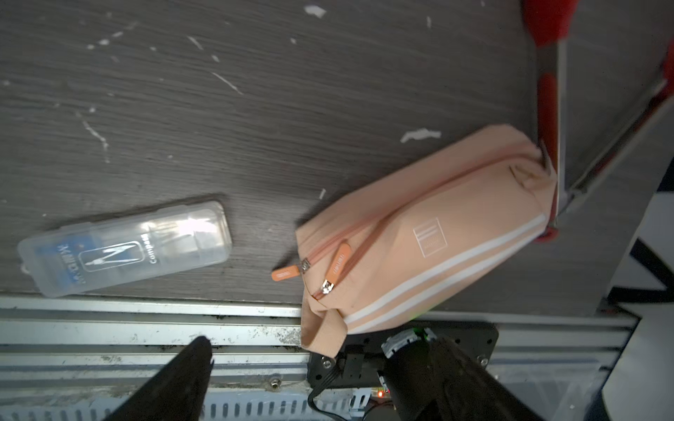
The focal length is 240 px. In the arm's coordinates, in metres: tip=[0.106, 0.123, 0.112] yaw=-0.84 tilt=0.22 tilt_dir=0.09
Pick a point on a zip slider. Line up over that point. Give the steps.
Zip slider: pixel (342, 255)
Going straight down, the gripper lands at: (320, 251)
Gap right in the picture ≈ 0.016 m
Gap up in the picture ≈ -0.002 m
Picture right, in the arm's axes = (cos(yaw), sin(yaw)) = (cos(-0.84), sin(-0.84)) = (0.667, -0.745)
Picture up, in the arm's axes = (-sin(yaw), cos(yaw)) = (0.745, 0.667)
Move = gap right × picture right + gap up × picture up = 0.016 × (0.667, -0.745) + (-0.002) × (0.745, 0.667) = (0.009, -0.013) m
Goal = tip + move = (0.106, 0.123) + (0.009, -0.013) = (0.115, 0.110) m
Distance to move = √(0.009² + (-0.013)²) = 0.016 m
Lined up to begin with (within 0.02 m)? 0.016 < 0.02, so yes
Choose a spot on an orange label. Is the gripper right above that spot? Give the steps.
Orange label: pixel (282, 274)
Going straight down, the gripper lands at: (320, 251)
Gap right in the picture ≈ -0.030 m
Gap up in the picture ≈ -0.023 m
Picture right, in the arm's axes = (cos(yaw), sin(yaw)) = (cos(-0.84), sin(-0.84)) = (0.667, -0.745)
Picture up, in the arm's axes = (-sin(yaw), cos(yaw)) = (0.745, 0.667)
Move = gap right × picture right + gap up × picture up = -0.030 × (0.667, -0.745) + (-0.023) × (0.745, 0.667) = (-0.037, 0.007) m
Goal = tip + move = (0.106, 0.123) + (-0.037, 0.007) = (0.069, 0.130) m
Distance to move = √((-0.037)² + 0.007²) = 0.038 m
Lined up (within 0.02 m)? 0.038 ≥ 0.02, so no
